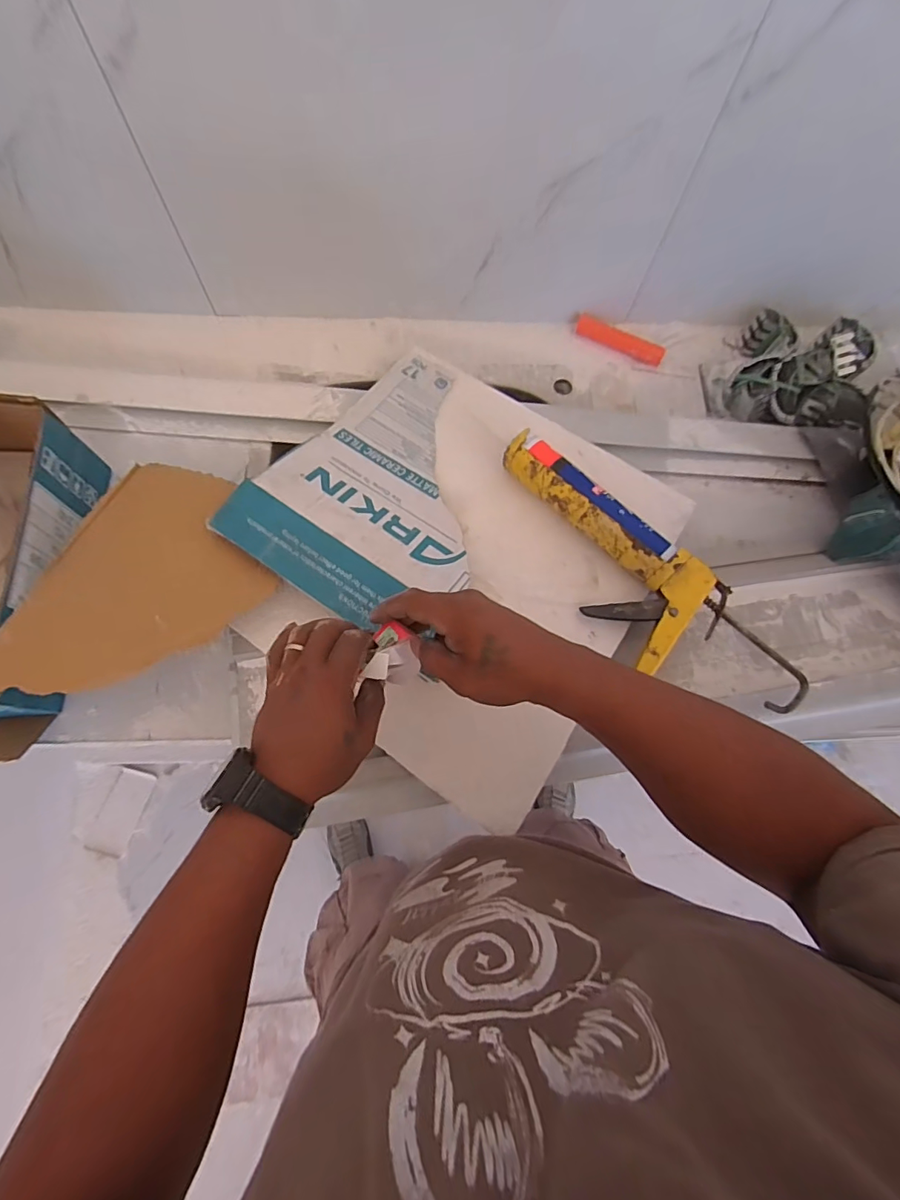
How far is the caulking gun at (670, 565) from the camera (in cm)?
54.7
